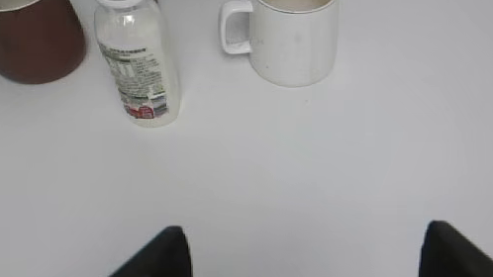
Q1. Horizontally in the frame, is the hand to the right or left of the bottle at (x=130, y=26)?
A1. right

Q2. Keeping the bottle where it is, which way must the white mug be moved to reach it, right or left?
A2. left

Q3. Would the fingertips overshoot the bottle if the gripper advanced 700 mm? Yes or no?
A3. Yes

Q4. To steer the gripper away from the bottle, which vertical direction in the image is correct?
A4. down

